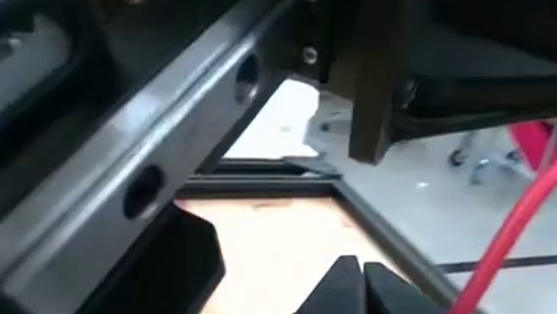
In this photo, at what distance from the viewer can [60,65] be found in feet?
0.170

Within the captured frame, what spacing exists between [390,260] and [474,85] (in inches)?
14.98

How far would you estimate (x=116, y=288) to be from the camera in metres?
0.067

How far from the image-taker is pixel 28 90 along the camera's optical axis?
49mm

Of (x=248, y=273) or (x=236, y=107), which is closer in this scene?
(x=236, y=107)

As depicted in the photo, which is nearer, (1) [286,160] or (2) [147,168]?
(2) [147,168]

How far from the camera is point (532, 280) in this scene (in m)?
1.911

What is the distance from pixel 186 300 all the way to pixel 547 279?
2.274 metres

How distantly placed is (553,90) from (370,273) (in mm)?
47

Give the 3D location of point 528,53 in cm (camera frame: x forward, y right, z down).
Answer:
(7.6, 4.1, -1.7)

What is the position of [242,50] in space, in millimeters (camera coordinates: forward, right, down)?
(63, -4, -13)

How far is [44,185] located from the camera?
0.047 meters

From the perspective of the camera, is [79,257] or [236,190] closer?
[79,257]

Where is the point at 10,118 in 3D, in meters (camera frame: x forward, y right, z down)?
(0.048, -0.025, -0.004)

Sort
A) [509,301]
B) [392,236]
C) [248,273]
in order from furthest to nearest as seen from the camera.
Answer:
[509,301]
[392,236]
[248,273]

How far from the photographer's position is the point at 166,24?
0.208 ft

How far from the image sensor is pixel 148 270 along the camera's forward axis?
0.071 m

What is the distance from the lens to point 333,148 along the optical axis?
3.113 m

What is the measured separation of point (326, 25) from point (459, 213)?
261.7cm

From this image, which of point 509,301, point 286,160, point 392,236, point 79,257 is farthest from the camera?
point 509,301

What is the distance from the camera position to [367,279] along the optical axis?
0.090 meters

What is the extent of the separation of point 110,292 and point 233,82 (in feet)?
0.110

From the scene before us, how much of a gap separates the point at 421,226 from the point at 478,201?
2.085 ft
